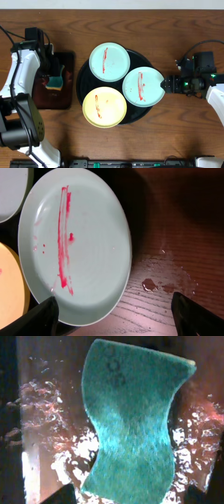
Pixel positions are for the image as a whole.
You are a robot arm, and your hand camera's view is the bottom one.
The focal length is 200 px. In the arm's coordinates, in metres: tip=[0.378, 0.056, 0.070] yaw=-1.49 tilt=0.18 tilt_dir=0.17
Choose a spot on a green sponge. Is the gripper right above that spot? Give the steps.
Green sponge: pixel (132, 425)
Where the gripper would land: (130, 447)
Gap right in the picture ~ 0.000 m
Gap up in the picture ~ 0.018 m
Picture right, in the arm's axes = (cos(yaw), sin(yaw)) = (cos(-1.49), sin(-1.49)) = (0.081, -0.997)
Picture up, in the arm's axes = (-sin(yaw), cos(yaw)) = (0.997, 0.081)
Move = gap right * picture right + gap up * picture up = 0.000 * (0.081, -0.997) + 0.018 * (0.997, 0.081) = (0.018, 0.001) m
Goal = tip + move = (0.378, 0.056) + (0.018, 0.001) = (0.396, 0.057) m
Length of the move = sqrt(0.018**2 + 0.001**2) = 0.018 m
Lined up (within 0.02 m)? 0.018 < 0.02, so yes
